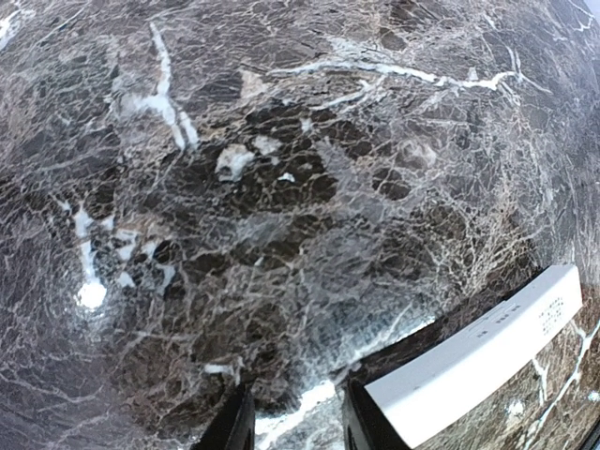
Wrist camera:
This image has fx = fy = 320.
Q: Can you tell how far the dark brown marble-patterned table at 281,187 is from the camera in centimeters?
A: Estimated at 12.8 centimeters.
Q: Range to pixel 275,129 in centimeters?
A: Somewhere near 13.0 centimeters.
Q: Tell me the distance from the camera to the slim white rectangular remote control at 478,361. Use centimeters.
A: 11.3 centimeters or so.
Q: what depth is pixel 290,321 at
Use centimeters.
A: Maybe 12.3 centimeters.
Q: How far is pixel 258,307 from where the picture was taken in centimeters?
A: It's about 12.1 centimeters away.
